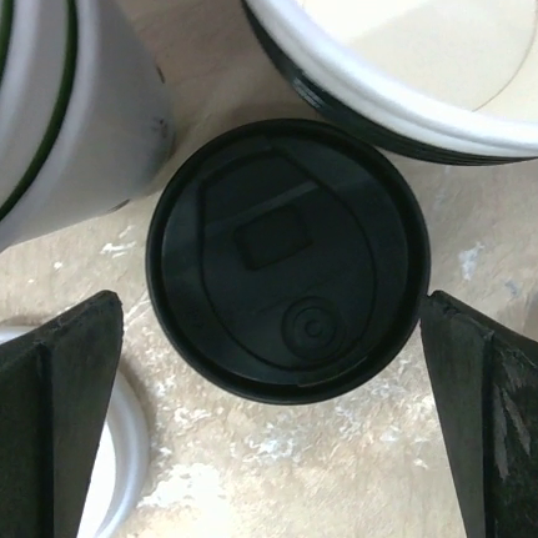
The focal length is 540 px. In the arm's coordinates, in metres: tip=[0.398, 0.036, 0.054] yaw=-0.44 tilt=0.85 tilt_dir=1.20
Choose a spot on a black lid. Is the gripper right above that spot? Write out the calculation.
Black lid: at (287, 257)
Spot straight below the gripper: (274, 298)
Gap right in the picture ~ 0.003 m
Gap up in the picture ~ 0.012 m
Picture right, in the arm's axes = (cos(yaw), sin(yaw)) = (cos(-0.44), sin(-0.44)) = (0.905, -0.426)
Picture up, in the arm's axes = (-sin(yaw), cos(yaw)) = (0.426, 0.905)
Move = gap right * picture right + gap up * picture up = 0.003 * (0.905, -0.426) + 0.012 * (0.426, 0.905) = (0.008, 0.010) m
Goal = tip + move = (0.398, 0.036) + (0.008, 0.010) = (0.406, 0.046) m
Distance to move = sqrt(0.008**2 + 0.010**2) = 0.013 m
Lined up (within 0.02 m)? 0.013 < 0.02, so yes
